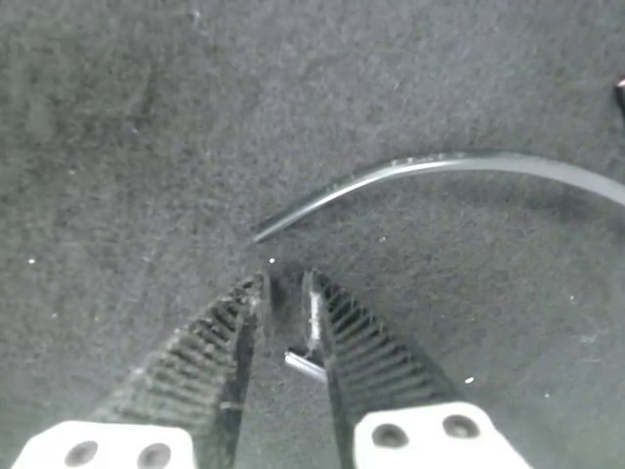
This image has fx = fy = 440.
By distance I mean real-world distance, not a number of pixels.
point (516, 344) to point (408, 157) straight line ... 6.7cm
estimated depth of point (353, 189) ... 11.5cm
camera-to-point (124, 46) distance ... 10.3cm
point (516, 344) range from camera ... 13.3cm
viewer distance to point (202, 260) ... 12.1cm
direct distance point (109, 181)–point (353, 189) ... 6.2cm
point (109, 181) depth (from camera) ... 11.3cm
